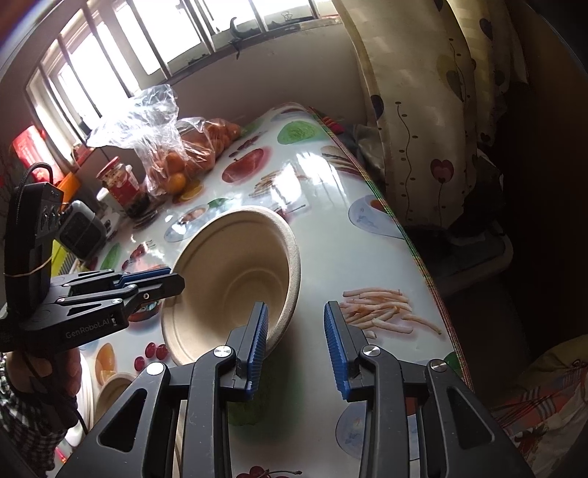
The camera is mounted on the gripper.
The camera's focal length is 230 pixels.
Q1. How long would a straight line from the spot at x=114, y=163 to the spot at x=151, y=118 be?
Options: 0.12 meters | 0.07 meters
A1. 0.12 meters

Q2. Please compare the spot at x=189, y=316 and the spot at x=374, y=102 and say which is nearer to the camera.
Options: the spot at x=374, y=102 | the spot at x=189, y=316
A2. the spot at x=189, y=316

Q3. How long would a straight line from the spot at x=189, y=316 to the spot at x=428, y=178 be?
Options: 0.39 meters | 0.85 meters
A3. 0.39 meters

